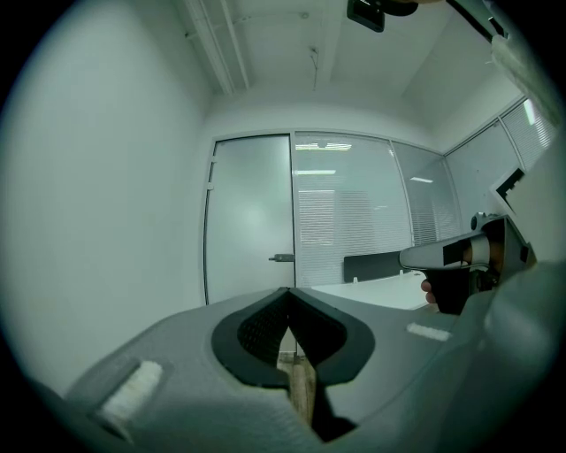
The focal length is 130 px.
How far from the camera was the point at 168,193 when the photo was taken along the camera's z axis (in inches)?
40.71

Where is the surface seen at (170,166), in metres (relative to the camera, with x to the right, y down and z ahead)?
(-1.129, -0.566, 1.028)

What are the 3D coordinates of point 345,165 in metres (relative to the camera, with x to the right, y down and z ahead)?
(0.629, -0.596, 1.242)

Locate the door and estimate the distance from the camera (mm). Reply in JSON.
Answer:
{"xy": [251, 220], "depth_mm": 1224}

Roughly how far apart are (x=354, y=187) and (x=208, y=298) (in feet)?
5.994

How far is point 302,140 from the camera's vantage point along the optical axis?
4.284ft

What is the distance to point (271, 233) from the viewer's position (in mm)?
1200

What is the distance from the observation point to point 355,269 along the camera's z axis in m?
1.083

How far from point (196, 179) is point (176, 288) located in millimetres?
1179

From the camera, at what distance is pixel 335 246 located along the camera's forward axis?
114.9 centimetres

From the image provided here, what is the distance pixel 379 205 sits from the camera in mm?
1164

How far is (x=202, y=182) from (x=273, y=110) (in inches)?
50.05

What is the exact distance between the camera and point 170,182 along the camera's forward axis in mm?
1047

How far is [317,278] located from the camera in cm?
112.4

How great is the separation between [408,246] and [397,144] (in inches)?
50.22

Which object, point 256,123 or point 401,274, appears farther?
point 256,123

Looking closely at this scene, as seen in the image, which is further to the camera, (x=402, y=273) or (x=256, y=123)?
(x=256, y=123)
